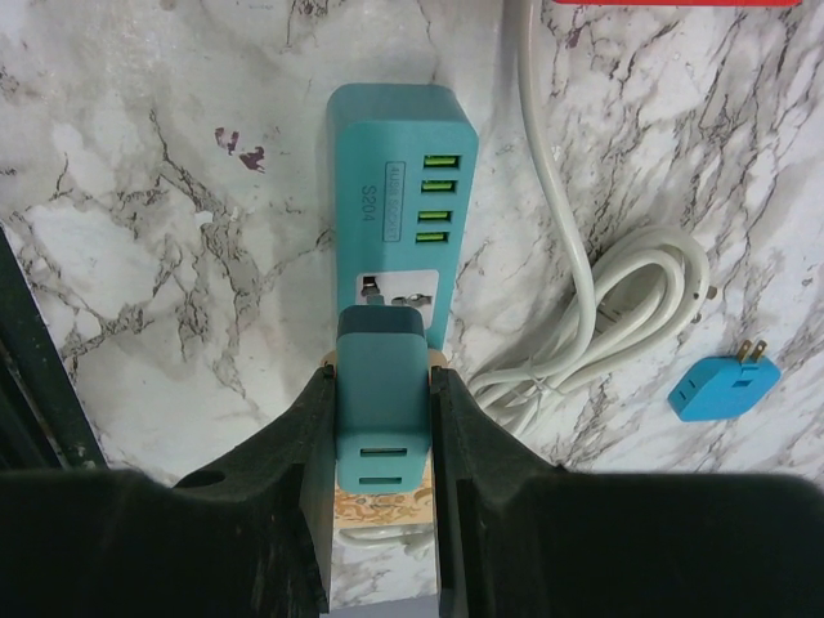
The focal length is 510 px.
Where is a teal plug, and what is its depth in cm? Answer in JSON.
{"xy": [383, 403], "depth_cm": 13.3}
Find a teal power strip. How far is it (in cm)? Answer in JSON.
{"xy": [401, 169], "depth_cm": 17.2}
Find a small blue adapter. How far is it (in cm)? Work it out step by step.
Pixel: (724, 381)
Edges: (676, 413), (767, 359)
Size in pixels = √((767 - 676)² + (413 - 359)²) = 106 px
Real size ≈ 7.1 cm
Depth = focal length × real size / size in pixels = 510 × 7.1 / 106 = 34.2 cm
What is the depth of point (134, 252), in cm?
20.8
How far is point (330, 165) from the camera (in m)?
0.199
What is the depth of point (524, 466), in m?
0.076
